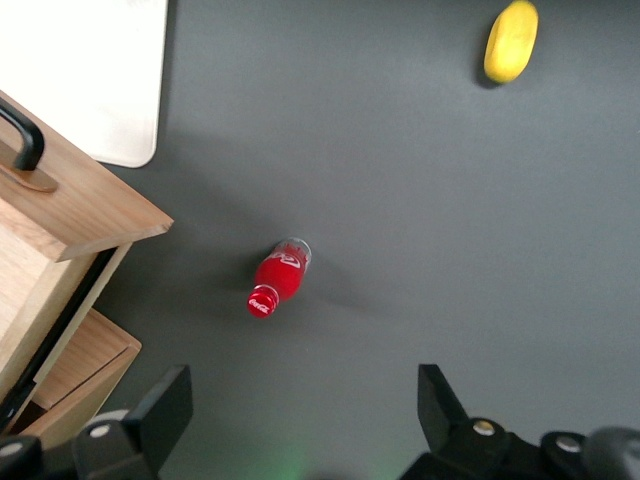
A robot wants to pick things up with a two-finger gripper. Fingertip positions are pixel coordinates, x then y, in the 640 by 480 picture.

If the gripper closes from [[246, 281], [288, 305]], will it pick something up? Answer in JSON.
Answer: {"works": true}

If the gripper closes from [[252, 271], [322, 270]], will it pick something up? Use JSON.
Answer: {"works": false, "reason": "slips"}

